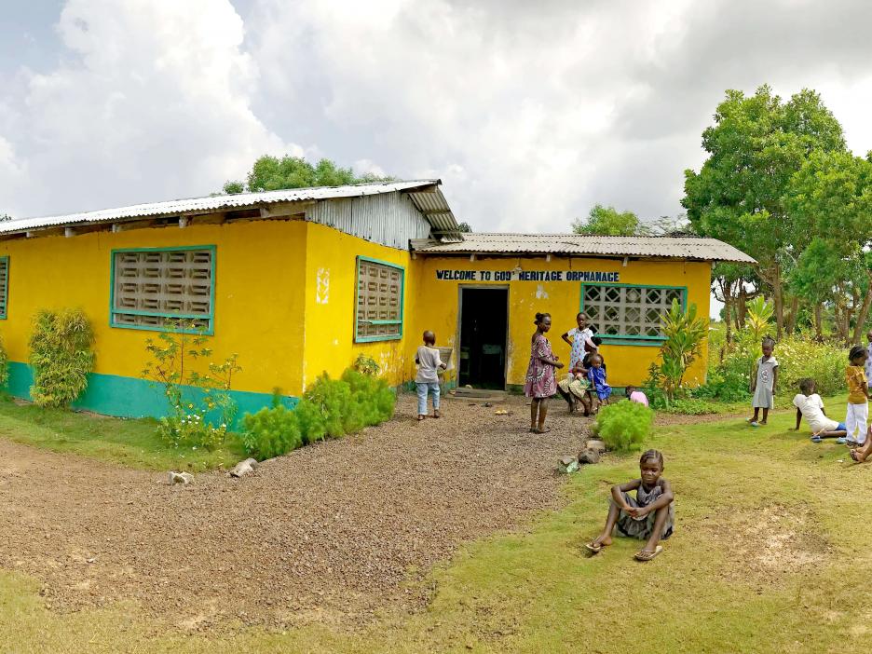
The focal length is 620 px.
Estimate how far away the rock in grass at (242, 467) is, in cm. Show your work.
Endpoints: (230, 475), (257, 462)
Physical size: about 34.4 cm
Apparent size = sqrt((257 - 230)^2 + (475 - 462)^2) = 30 px
Depth = focal length * physical size / apparent size = 620 * 34.4 / 30 = 710.9 cm
